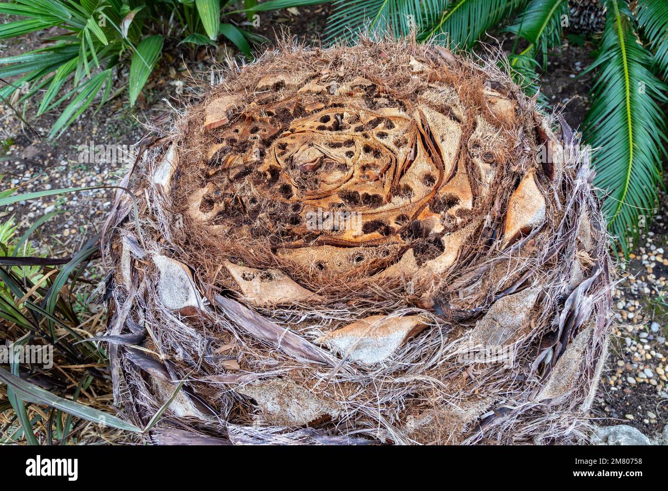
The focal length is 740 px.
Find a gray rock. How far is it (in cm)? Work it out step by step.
Position in the image: (619, 435)
Endpoints: (593, 435), (648, 438)
Apparent size = √((648 - 593)² + (438 - 435)²) = 55 px
Physical size ≈ 10.7 cm
Depth = focal length · physical size / apparent size = 740 · 10.7 / 55 = 144.0 cm
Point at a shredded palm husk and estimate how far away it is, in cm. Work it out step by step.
Position in the image: (367, 283)
Endpoints: (107, 259), (608, 255)
Apparent size = √((608 - 107)² + (259 - 255)²) = 501 px
Physical size ≈ 76.8 cm
Depth = focal length · physical size / apparent size = 740 · 76.8 / 501 = 113.4 cm
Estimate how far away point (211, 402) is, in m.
1.101
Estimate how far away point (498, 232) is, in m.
1.110
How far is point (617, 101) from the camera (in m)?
1.610
